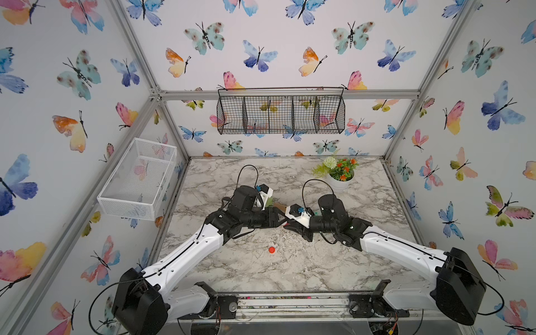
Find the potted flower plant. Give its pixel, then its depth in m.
(338, 172), 0.995 m
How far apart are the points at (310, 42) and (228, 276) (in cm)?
96.3
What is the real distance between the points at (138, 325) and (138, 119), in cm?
71.8
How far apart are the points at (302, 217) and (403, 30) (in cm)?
78.0
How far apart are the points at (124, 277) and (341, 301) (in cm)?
69.4
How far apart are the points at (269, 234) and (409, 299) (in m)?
0.544
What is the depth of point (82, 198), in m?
0.584
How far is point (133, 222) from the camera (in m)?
0.836
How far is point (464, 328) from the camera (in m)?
0.717
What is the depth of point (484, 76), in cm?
68.5
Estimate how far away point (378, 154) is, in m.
1.267
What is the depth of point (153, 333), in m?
0.425
